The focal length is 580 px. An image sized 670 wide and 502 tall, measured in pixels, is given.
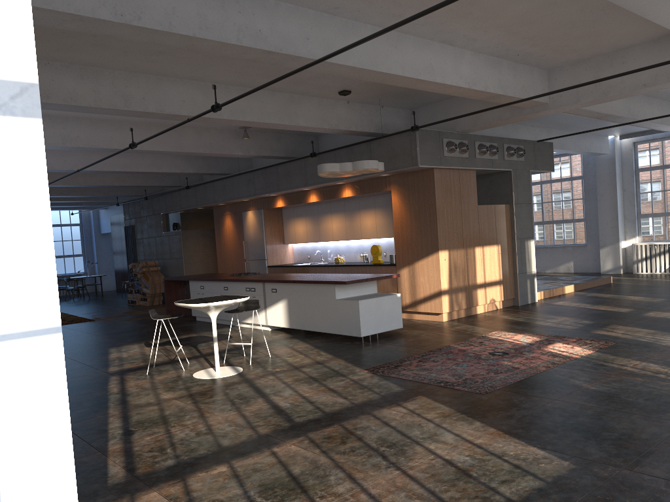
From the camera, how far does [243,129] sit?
11.9 metres

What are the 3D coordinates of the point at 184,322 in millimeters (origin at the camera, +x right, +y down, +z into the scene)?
(-3833, 1288, 12659)

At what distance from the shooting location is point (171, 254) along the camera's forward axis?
1727cm

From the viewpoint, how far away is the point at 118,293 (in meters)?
23.0

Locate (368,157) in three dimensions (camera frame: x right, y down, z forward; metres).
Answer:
(0.16, -1.93, 10.57)

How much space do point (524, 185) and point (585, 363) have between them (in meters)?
5.93

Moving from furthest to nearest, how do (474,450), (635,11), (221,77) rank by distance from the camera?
(221,77)
(635,11)
(474,450)

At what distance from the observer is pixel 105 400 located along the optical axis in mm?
6414

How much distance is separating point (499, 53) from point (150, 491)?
6818 mm

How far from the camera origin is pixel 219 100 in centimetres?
843

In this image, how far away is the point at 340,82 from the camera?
8816 mm

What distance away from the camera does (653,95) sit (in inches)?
448

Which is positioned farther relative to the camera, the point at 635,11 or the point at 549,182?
the point at 549,182

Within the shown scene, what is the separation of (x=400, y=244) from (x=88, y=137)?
5.80m

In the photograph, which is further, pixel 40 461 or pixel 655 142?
pixel 655 142

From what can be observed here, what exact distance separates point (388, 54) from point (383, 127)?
3.96 meters

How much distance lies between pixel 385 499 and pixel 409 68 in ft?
16.6

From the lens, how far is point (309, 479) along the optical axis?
3918 millimetres

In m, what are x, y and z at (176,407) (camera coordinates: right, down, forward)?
(-1.87, 1.47, 5.92)

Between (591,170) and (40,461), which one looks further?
(591,170)

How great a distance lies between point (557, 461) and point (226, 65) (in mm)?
6206

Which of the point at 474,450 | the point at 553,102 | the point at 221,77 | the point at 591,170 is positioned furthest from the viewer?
the point at 591,170

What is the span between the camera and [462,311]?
1065 centimetres
